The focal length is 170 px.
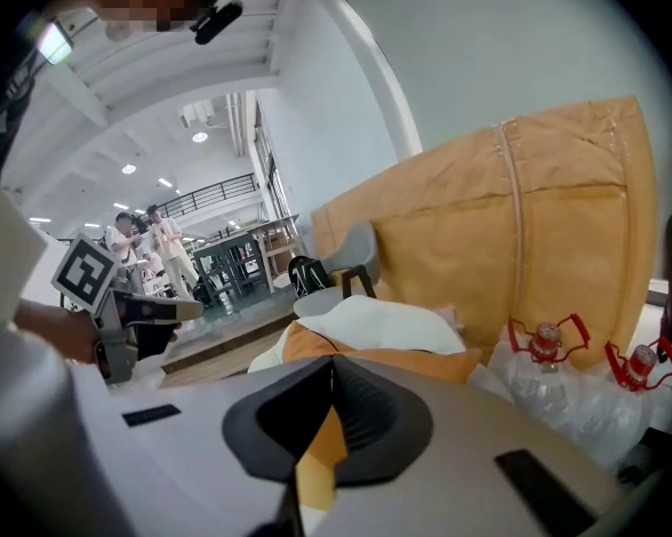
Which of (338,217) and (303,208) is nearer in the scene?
(338,217)

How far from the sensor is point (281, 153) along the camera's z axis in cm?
208.3

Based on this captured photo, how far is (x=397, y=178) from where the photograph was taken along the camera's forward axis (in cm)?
68.6

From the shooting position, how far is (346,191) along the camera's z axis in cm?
112.4

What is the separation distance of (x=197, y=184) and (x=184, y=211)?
42.91 inches

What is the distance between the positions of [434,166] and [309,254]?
1551 millimetres

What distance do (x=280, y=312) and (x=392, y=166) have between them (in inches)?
55.83

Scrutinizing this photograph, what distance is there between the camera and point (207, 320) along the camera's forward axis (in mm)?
1531

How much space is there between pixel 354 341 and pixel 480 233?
1.758ft

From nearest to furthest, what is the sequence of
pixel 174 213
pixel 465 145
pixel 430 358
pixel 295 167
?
pixel 430 358
pixel 465 145
pixel 295 167
pixel 174 213

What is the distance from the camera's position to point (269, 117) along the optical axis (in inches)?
78.64

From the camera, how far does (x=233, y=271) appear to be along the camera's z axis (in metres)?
1.962

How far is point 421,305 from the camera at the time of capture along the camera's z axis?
81.3 centimetres

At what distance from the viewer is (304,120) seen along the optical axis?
1216 mm

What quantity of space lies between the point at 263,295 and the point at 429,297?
66.50 inches

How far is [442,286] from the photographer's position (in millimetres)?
669

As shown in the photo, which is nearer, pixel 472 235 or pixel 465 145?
pixel 465 145

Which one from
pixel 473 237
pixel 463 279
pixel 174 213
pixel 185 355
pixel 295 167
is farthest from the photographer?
pixel 174 213

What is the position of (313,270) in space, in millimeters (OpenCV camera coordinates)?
(-147, 11, 1128)

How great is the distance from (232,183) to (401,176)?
665.3 centimetres

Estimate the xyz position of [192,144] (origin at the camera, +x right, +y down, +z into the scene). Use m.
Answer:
(-4.702, -4.134, 3.889)

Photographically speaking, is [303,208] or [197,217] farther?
[197,217]

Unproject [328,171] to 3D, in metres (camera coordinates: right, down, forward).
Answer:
(-0.054, -0.748, 1.228)
